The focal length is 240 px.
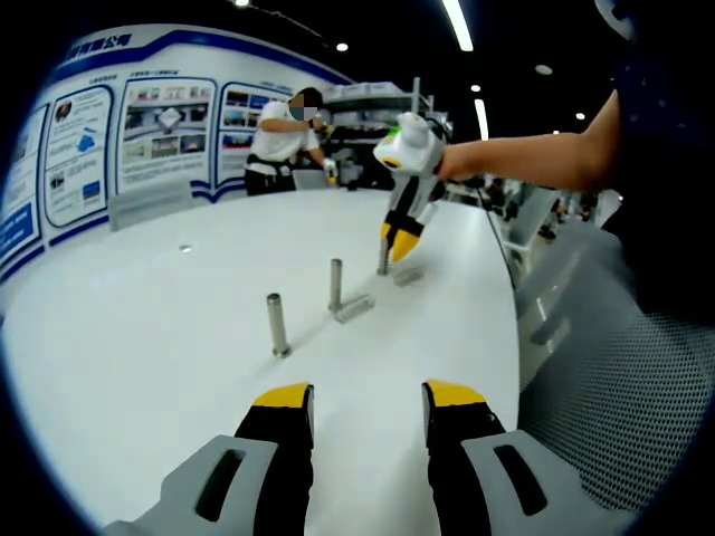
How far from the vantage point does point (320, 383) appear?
0.170 m

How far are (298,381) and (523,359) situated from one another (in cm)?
27.6

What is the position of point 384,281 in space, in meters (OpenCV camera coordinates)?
(0.030, 0.012, 0.338)

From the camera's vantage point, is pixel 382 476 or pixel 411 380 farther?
pixel 411 380

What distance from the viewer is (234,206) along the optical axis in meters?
0.854

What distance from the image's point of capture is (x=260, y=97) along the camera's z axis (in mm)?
1851

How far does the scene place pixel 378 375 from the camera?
183 millimetres

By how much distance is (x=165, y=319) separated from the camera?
7.87 inches

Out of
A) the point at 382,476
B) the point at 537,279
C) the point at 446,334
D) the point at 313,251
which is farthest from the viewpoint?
the point at 313,251

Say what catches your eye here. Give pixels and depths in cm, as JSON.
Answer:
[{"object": "pins", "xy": [275, 324], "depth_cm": 17.4}]

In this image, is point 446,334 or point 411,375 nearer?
point 411,375

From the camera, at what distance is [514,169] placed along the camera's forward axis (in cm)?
26.3

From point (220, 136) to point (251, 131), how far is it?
1.269 feet

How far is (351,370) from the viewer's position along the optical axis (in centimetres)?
18.7

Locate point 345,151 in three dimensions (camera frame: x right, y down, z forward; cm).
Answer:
(-21.9, -149.8, 262.8)

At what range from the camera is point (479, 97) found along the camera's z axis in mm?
3350

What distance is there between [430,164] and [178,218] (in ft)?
2.835

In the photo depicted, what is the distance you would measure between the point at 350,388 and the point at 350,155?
2902 mm
